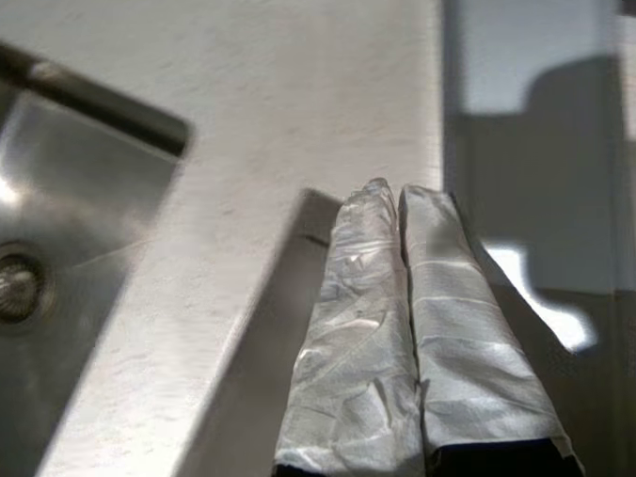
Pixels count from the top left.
From the camera, how far is the spot at pixel (x=323, y=115)? Report lengths in cm.
=> about 43.4 cm
From the camera, how far is the spot at pixel (x=236, y=139)? Report lengths in cm.
=> about 45.3 cm
From the camera, how far is the spot at pixel (x=62, y=18)? Report lengths in cm.
=> about 51.6 cm
From the camera, how far is the spot at pixel (x=207, y=175)? Report lengths in cm.
=> about 45.6 cm
From the camera, how far is the spot at pixel (x=300, y=59)? Report lengths in cm.
=> about 44.3 cm
From the camera, how far is the spot at pixel (x=370, y=59)? Report lengths in cm.
=> about 42.9 cm
